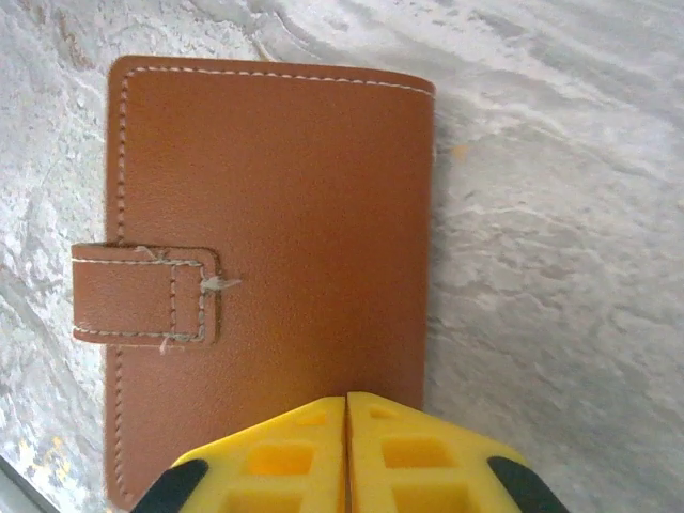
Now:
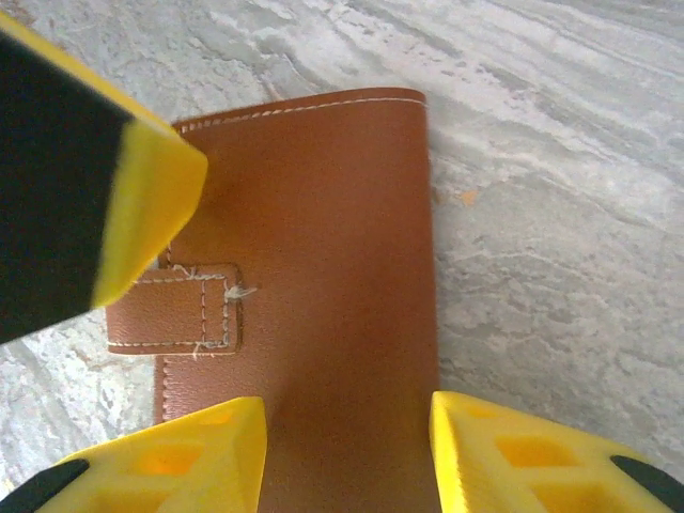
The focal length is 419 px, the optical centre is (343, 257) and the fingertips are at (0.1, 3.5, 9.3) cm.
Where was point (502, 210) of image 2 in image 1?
[494, 163]
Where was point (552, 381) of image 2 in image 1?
[542, 339]
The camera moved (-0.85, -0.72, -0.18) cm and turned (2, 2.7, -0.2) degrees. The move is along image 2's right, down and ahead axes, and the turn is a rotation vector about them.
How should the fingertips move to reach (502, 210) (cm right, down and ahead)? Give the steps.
Same point in image 1: (494, 163)
Lens distortion: small
Without the rotation = (494, 163) rotated by (-2, -2.7, 0.2) degrees = (471, 180)
Shift in x = 471 - 502 = -31 px
Pixels from centre = 471 - 343 = 128 px
Depth = (focal length * move right - pixels from centre * move ahead) / shift = (419 * (-0.85) - 128 * (-0.18)) / (-31) = (-356.15 - (-23.04)) / (-31) = -333.11 / (-31) = 10.7 cm
Right of the camera = (x - centre x) * depth / focal length = (502 - 343) * 10.7 / 419 = 4.1 cm
Down from the camera = (y - centre y) * depth / focal length = (210 - 257) * 10.7 / 419 = -1.2 cm
Offset = (right, down, depth) - fingertips = (4.1, -1.2, 10.7) - (0.1, 3.5, 9.3) = (4.0, -4.7, 1.4) cm
Between the fingers? no
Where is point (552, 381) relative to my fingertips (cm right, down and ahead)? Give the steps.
Same point in image 1: (542, 339)
Lens distortion: small
Without the rotation = (542, 339) rotated by (-2, -2.7, 0.2) degrees = (519, 353)
Shift in x = 519 - 552 = -33 px
Pixels from centre = 519 - 343 = 176 px
Depth = (focal length * move right - pixels from centre * move ahead) / shift = (419 * (-0.85) - 176 * (-0.18)) / (-33) = (-356.15 - (-31.68)) / (-33) = -324.47 / (-33) = 9.8 cm
Right of the camera = (x - centre x) * depth / focal length = (552 - 343) * 9.8 / 419 = 4.9 cm
Down from the camera = (y - centre y) * depth / focal length = (381 - 257) * 9.8 / 419 = 2.9 cm
Offset = (right, down, depth) - fingertips = (4.9, 2.9, 9.8) - (0.1, 3.5, 9.3) = (4.8, -0.6, 0.5) cm
Between the fingers? maybe
